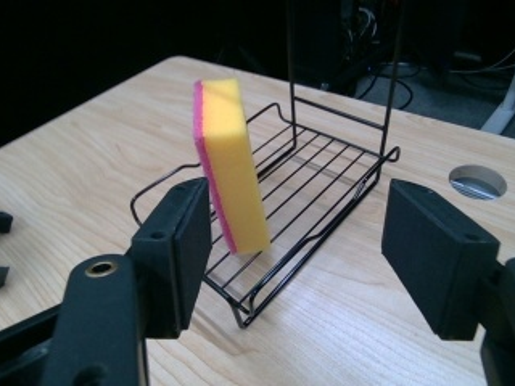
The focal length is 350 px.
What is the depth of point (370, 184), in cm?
34.3
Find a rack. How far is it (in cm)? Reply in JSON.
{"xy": [319, 172], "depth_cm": 37.1}
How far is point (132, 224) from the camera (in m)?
0.351
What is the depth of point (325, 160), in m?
0.386
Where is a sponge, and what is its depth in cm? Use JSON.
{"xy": [221, 135], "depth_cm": 18.9}
